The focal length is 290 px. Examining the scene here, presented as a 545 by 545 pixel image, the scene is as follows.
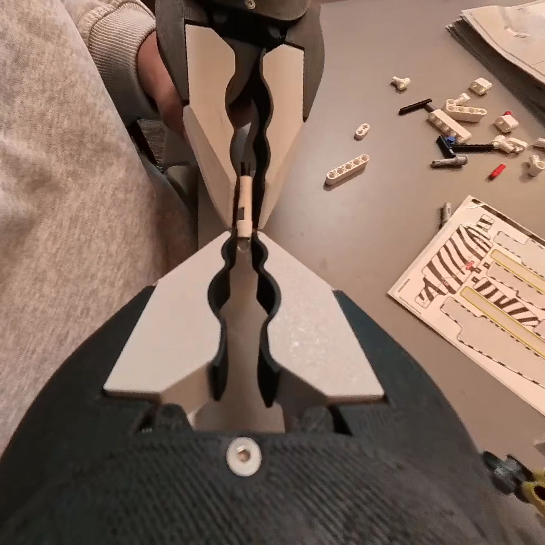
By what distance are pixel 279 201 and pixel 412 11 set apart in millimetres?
297

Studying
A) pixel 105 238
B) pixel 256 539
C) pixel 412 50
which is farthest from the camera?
pixel 412 50

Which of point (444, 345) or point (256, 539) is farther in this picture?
point (444, 345)

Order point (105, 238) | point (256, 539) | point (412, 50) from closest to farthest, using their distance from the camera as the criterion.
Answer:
1. point (256, 539)
2. point (105, 238)
3. point (412, 50)

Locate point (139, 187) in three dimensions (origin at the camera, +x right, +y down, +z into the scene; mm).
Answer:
(-91, -58, 184)

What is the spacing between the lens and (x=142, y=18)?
21.3 cm

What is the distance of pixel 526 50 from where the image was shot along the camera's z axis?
0.28m

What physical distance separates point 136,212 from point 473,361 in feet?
0.75

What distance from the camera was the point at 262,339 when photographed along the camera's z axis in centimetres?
7.8

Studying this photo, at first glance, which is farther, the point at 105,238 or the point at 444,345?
the point at 444,345

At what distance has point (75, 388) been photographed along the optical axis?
6.2 cm

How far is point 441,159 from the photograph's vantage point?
24.5cm

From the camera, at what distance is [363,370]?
2.85 inches

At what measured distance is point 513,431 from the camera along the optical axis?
174 millimetres

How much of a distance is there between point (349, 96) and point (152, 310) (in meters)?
0.28

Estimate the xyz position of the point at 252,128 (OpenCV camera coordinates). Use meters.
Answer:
(-0.015, -0.096, 0.186)

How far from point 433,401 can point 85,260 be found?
170 millimetres

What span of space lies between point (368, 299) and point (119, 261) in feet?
0.53

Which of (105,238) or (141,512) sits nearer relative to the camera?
(141,512)

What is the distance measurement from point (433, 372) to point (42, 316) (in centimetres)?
21.9

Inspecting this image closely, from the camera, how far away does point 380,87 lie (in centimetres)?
27.7

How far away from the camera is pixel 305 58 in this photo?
156 mm

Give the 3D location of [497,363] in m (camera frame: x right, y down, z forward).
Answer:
(0.130, 0.053, 0.187)
